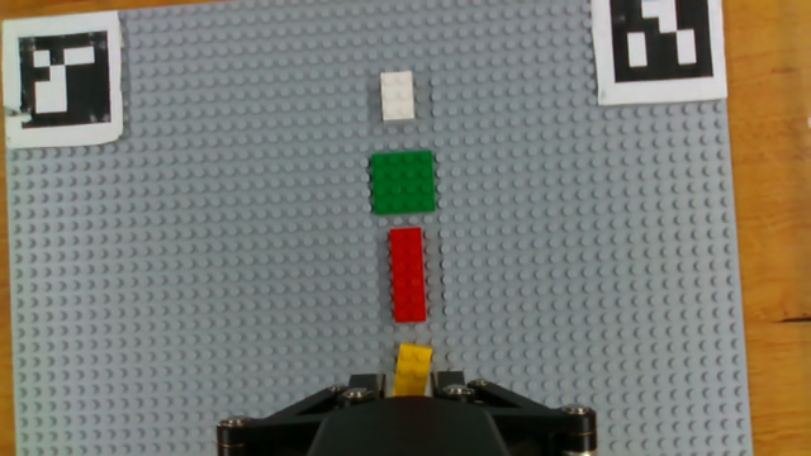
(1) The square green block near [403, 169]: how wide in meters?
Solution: 0.03 m.
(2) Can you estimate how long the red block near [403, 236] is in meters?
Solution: 0.05 m.
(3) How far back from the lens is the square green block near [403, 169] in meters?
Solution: 0.29 m.
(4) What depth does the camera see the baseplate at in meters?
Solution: 0.30 m.
